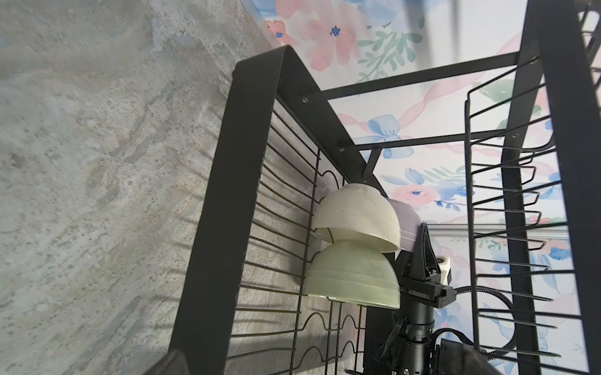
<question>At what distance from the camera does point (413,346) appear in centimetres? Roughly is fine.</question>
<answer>~37 cm</answer>
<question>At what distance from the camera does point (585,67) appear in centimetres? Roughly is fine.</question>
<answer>~12 cm</answer>
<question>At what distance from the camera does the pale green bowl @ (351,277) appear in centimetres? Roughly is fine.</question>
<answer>~28 cm</answer>
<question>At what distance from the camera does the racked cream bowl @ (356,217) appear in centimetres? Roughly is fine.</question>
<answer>~30 cm</answer>
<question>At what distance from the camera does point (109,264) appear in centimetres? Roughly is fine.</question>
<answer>~17 cm</answer>
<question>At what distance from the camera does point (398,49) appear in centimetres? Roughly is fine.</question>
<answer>~36 cm</answer>
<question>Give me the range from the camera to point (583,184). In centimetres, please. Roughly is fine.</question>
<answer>~11 cm</answer>
